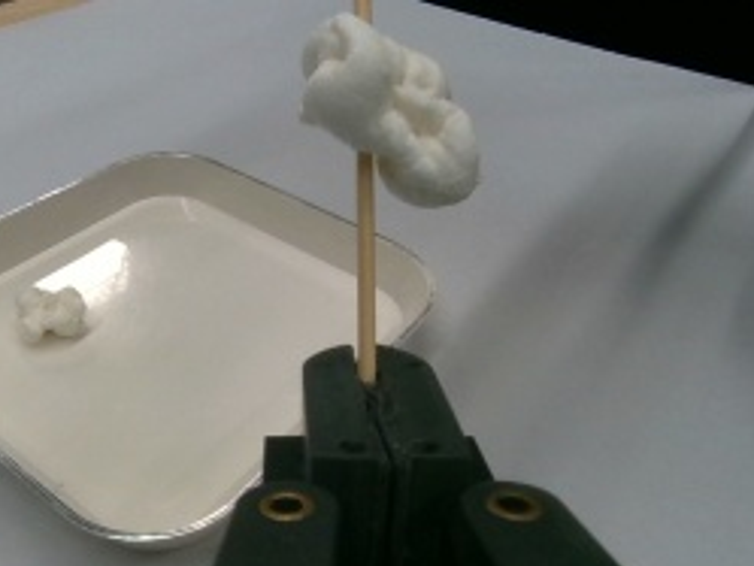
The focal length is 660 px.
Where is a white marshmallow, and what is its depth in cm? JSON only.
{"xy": [395, 104], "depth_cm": 9.7}
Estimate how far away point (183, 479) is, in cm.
18.9
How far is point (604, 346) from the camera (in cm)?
23.9
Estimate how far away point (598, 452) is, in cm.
20.5
